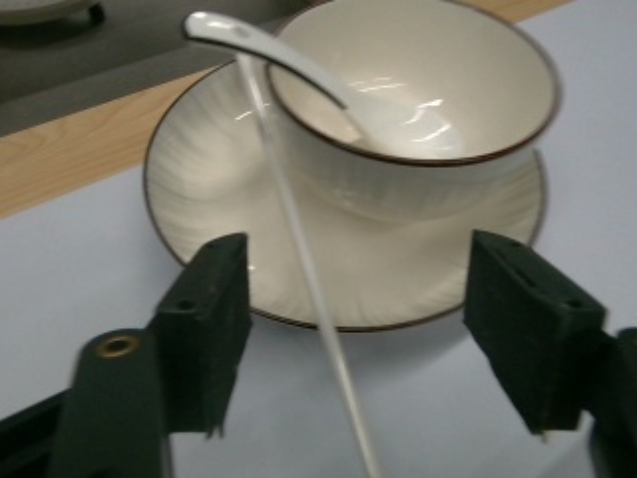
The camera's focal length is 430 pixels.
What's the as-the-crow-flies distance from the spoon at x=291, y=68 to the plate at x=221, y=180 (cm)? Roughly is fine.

They're about 7cm apart.

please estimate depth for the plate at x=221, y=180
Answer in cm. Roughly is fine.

21cm or so.

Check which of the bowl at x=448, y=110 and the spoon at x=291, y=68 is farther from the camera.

That would be the bowl.

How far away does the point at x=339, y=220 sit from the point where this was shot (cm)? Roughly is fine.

Depth: 20cm.

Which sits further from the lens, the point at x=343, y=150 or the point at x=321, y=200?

The point at x=321, y=200 is more distant.

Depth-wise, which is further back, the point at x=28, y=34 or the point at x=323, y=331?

It's the point at x=28, y=34.

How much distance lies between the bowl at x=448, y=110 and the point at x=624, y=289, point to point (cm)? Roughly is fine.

Just about 11cm.

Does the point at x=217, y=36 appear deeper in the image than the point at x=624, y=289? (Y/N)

N.

